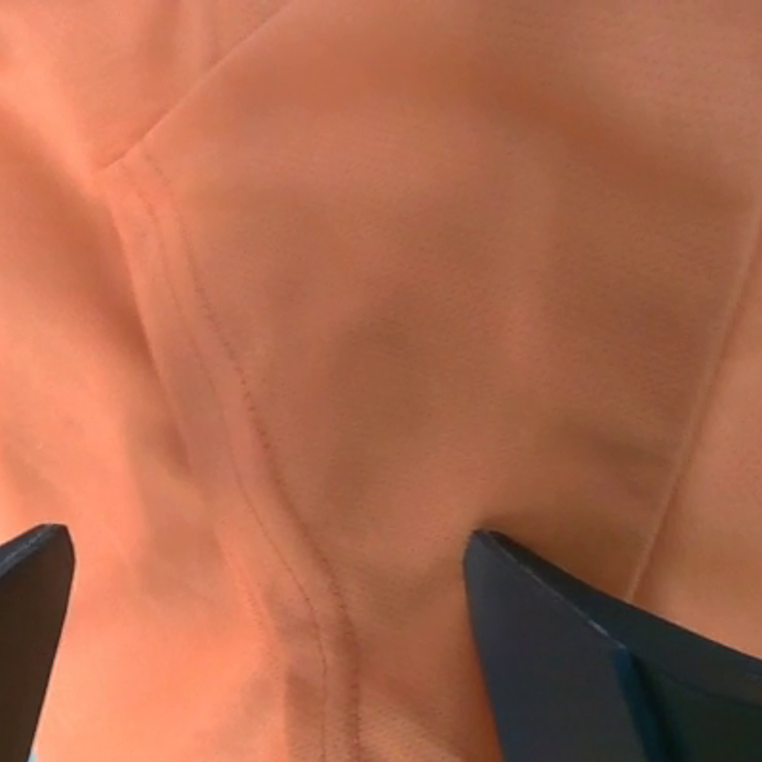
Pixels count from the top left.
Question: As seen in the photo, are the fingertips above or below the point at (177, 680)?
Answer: Above.

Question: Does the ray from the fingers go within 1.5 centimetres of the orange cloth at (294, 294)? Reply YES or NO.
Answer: NO.

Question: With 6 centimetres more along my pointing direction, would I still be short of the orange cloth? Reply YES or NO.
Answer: NO.

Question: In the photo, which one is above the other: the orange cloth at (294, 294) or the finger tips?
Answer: The orange cloth at (294, 294).

